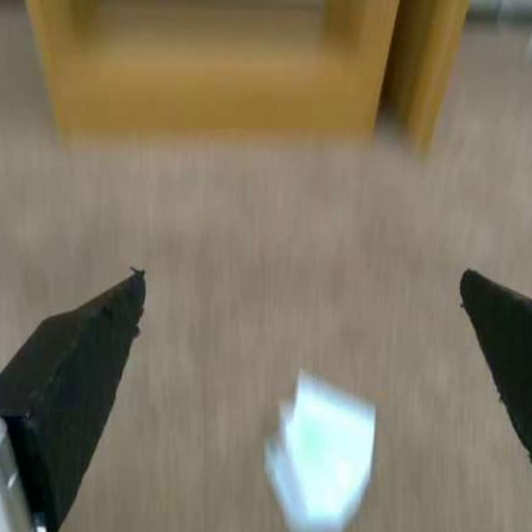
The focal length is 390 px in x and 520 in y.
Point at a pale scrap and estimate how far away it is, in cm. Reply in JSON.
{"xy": [321, 451], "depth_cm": 37.4}
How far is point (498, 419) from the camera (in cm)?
43.0
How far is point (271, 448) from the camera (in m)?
0.382
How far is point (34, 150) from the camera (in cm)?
59.4
